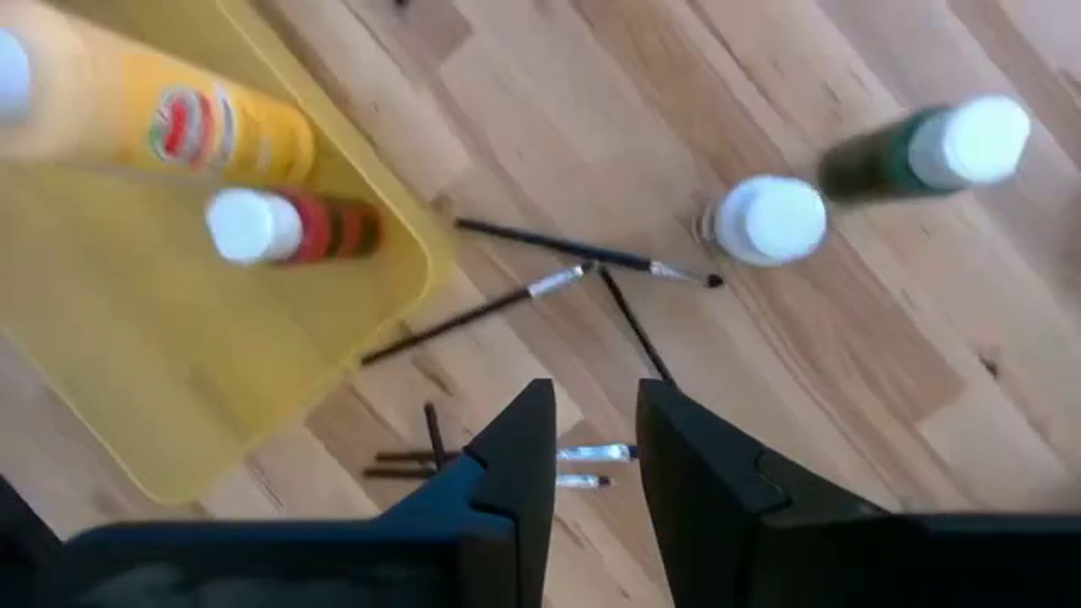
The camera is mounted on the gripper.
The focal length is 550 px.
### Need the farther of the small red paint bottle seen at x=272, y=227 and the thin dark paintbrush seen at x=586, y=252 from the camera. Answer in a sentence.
Of the small red paint bottle seen at x=272, y=227 and the thin dark paintbrush seen at x=586, y=252, the more remote from the camera is the thin dark paintbrush.

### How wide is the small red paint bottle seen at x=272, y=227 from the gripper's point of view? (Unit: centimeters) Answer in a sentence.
The width across the small red paint bottle seen at x=272, y=227 works out to 2.9 centimeters.

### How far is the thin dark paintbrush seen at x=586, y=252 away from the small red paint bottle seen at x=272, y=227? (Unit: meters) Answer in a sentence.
Measured in 3D, the distance from the thin dark paintbrush seen at x=586, y=252 to the small red paint bottle seen at x=272, y=227 is 0.152 meters.

